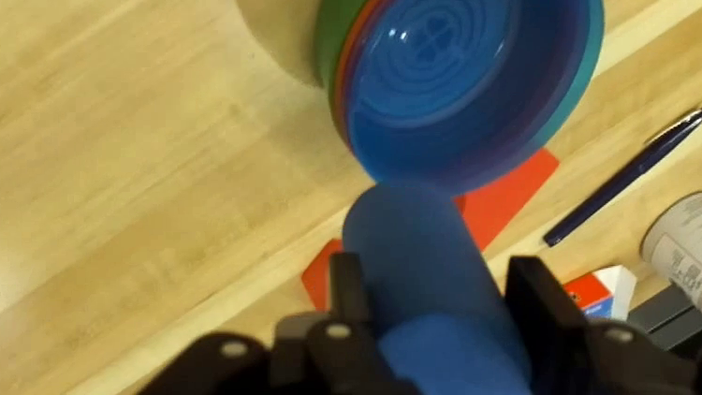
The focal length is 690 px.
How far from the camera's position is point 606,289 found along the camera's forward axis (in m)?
0.559

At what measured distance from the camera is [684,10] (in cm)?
42.7

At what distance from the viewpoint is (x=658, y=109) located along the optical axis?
18.78 inches

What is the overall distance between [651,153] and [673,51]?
7.8 centimetres

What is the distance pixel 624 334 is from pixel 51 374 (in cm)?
34.5

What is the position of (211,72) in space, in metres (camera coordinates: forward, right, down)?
(0.312, -0.064, -0.057)

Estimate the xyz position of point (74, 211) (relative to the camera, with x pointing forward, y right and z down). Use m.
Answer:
(0.323, -0.133, 0.006)

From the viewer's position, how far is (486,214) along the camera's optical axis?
39.5cm

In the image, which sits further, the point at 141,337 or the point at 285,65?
the point at 141,337

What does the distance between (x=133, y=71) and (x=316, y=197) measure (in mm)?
128

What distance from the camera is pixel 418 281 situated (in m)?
0.150

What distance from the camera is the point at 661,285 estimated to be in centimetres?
63.5

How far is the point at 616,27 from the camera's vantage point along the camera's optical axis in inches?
16.13

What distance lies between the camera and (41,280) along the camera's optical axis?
1.114 ft

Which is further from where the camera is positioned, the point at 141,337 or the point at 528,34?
the point at 141,337

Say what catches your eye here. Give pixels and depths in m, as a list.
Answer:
- dark pen [627,177]: 0.497 m
- blue cylinder [433,263]: 0.157 m

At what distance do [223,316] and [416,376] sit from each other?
0.285m
